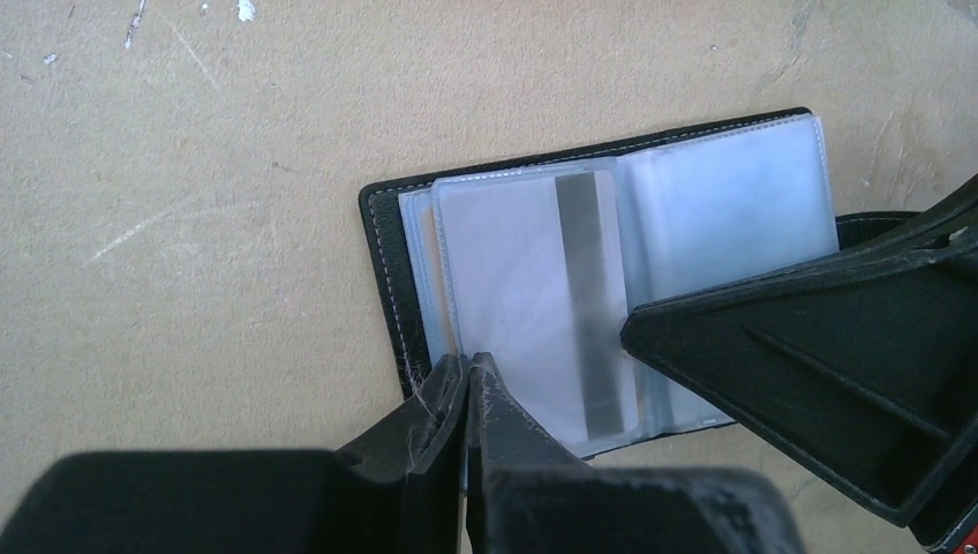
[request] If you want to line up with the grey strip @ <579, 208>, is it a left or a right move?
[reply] right
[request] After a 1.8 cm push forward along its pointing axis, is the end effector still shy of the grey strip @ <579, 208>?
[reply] yes
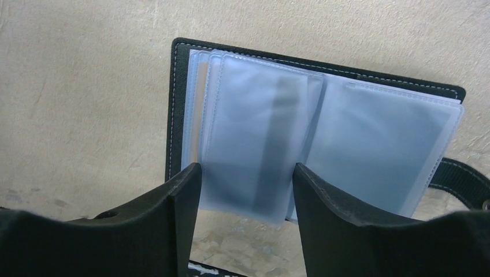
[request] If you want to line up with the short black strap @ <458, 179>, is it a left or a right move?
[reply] right
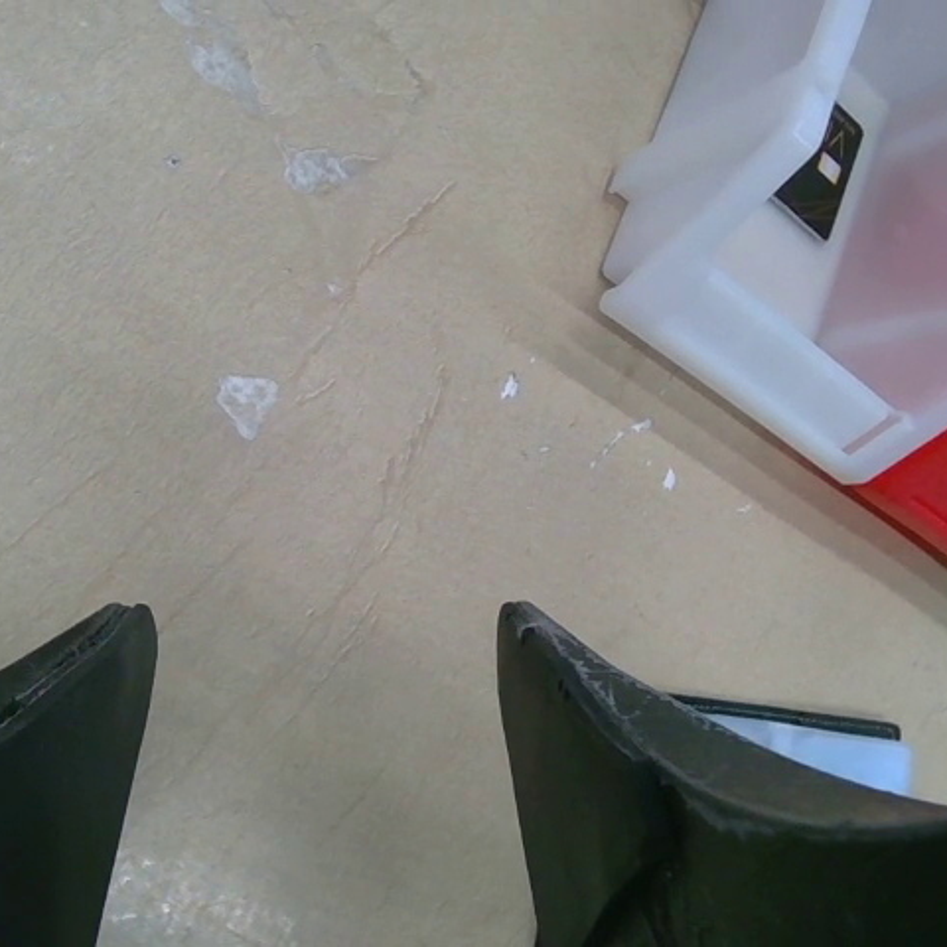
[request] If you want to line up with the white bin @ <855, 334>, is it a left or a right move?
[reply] right
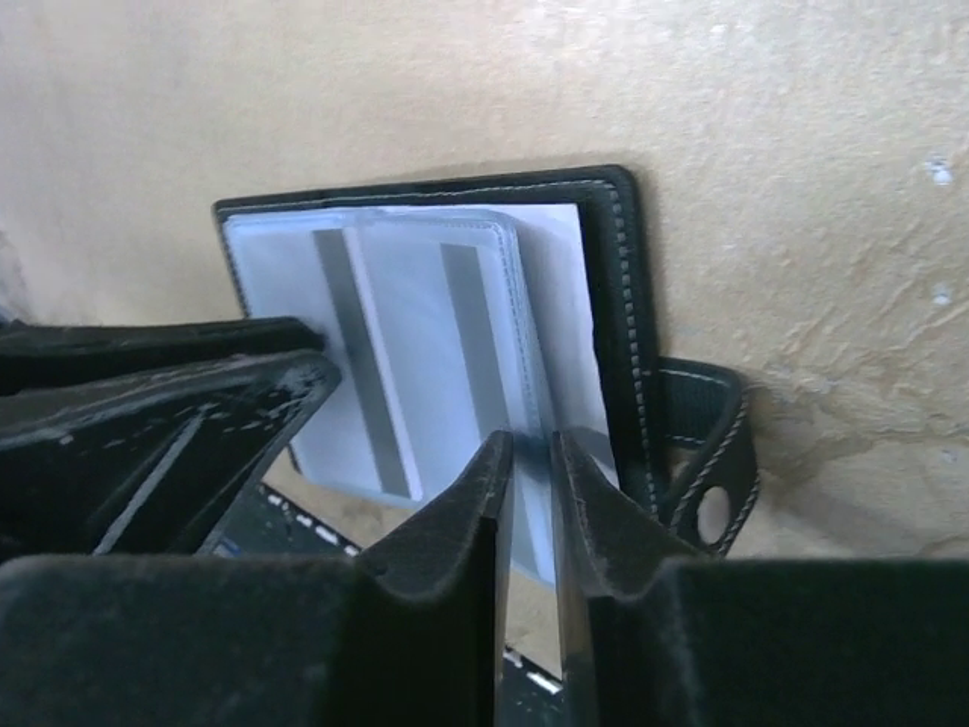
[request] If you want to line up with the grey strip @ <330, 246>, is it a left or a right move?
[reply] left
